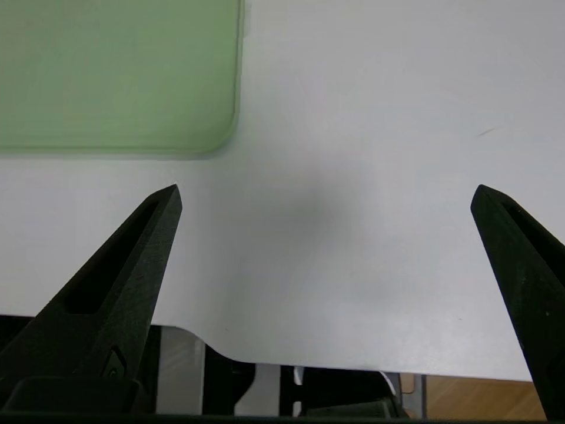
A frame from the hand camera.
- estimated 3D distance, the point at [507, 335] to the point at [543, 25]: 25.1 cm
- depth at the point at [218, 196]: 32.4 cm
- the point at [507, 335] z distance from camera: 28.2 cm
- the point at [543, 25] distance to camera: 30.5 cm
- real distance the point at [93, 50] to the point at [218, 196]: 18.2 cm
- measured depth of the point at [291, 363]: 30.0 cm
